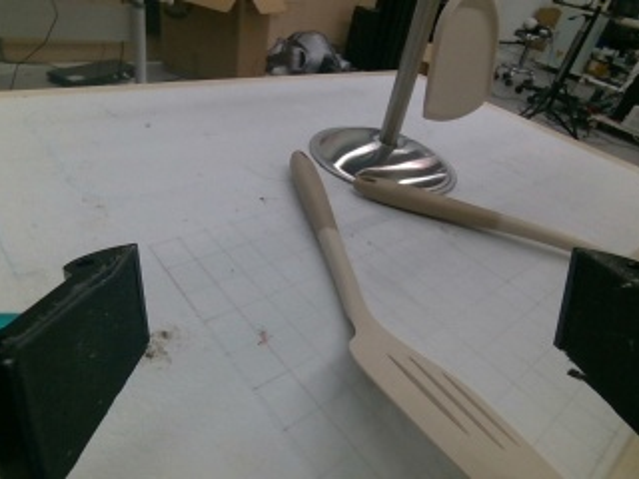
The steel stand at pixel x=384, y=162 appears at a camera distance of 16 inches.
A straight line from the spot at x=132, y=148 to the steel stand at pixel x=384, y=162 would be 9 inches long.
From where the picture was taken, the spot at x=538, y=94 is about 131 inches away.
